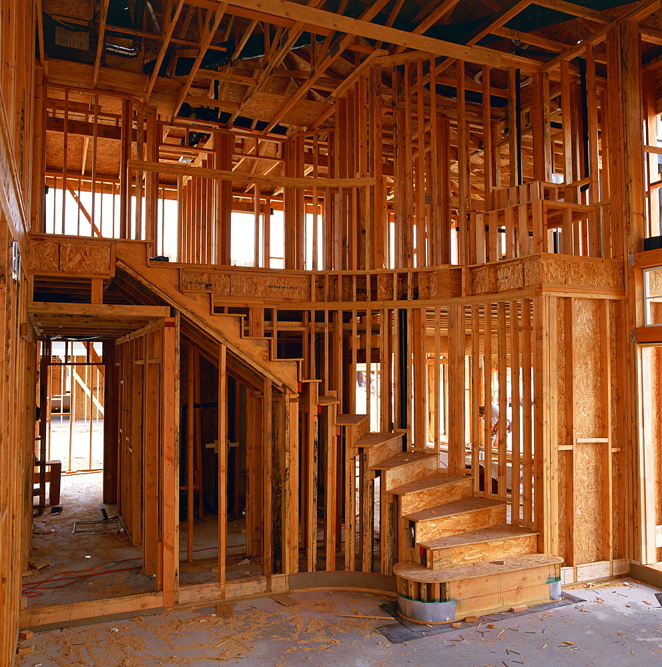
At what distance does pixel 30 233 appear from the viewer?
19.8 feet

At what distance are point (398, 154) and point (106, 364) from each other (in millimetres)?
7284

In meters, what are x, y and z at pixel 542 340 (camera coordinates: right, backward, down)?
(2.51, -6.84, 0.08)

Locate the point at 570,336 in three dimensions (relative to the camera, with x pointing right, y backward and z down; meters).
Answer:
(2.93, -7.05, 0.04)

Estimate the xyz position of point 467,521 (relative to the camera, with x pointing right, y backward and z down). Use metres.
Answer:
(1.63, -6.91, 2.26)

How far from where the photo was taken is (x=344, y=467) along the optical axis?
8734 mm

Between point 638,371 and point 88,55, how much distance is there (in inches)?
345

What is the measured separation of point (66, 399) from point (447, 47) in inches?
943

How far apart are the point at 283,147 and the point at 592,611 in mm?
9564

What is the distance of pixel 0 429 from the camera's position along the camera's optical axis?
11.8 feet

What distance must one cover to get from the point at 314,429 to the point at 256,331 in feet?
4.67

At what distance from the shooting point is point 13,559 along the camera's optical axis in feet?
16.2

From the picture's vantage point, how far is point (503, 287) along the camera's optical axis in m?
7.32

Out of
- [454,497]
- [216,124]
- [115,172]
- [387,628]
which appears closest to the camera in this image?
[387,628]

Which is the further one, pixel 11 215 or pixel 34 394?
pixel 34 394

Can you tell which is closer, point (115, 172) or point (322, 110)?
point (322, 110)

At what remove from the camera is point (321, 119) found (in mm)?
10453

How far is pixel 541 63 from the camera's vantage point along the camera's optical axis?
27.9 ft

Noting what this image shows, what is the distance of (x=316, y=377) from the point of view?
964 centimetres

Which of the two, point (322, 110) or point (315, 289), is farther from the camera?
point (322, 110)

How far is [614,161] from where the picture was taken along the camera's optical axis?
7.46 meters

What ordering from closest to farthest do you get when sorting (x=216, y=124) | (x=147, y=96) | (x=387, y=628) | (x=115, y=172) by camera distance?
(x=387, y=628) → (x=147, y=96) → (x=216, y=124) → (x=115, y=172)

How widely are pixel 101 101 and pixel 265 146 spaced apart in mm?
3422
